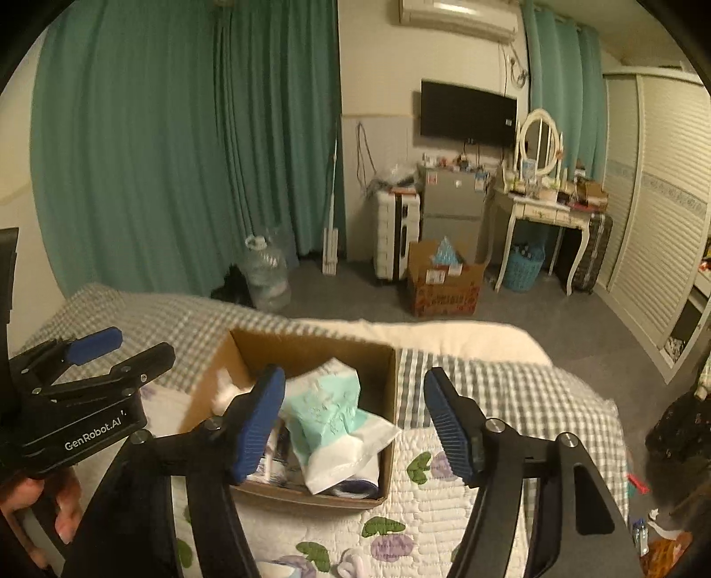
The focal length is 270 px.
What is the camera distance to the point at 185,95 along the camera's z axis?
1.117m

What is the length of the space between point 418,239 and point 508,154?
1.038 metres

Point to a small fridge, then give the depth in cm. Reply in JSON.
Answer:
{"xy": [452, 208], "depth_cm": 158.1}

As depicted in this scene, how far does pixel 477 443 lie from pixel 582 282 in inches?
97.57

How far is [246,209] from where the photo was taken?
203.6cm

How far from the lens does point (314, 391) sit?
0.265 meters

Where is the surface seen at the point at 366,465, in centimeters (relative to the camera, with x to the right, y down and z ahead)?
(1.0, 15.3, 21.8)

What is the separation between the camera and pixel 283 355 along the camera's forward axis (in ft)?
1.142

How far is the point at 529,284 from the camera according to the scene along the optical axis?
68.85 inches

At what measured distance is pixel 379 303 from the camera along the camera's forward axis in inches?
68.85

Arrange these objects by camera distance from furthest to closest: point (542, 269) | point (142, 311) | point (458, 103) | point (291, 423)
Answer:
1. point (542, 269)
2. point (458, 103)
3. point (142, 311)
4. point (291, 423)

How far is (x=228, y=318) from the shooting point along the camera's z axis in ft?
1.636

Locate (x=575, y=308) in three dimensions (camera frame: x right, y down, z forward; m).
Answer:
(1.681, 0.076, 1.596)

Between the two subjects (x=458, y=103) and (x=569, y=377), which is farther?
(x=458, y=103)

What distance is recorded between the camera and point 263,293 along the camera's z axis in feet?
5.404

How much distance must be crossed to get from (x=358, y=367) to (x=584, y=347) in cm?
174.9

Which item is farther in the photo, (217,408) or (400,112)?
(400,112)

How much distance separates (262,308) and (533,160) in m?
2.238

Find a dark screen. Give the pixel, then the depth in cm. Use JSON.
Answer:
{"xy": [465, 115], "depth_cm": 148.1}
